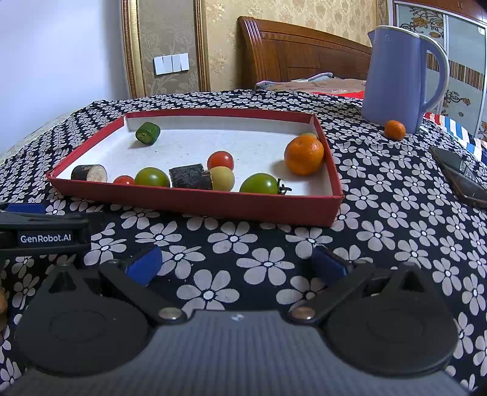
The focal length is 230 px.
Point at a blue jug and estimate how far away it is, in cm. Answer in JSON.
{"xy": [394, 94], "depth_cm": 35.7}
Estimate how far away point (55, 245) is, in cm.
10.3
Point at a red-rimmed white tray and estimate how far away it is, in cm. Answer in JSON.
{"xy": [256, 136], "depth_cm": 31.6}
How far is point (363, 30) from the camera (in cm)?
162.0
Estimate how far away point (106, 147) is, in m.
0.31
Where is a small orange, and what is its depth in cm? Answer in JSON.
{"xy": [303, 154], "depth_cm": 22.0}
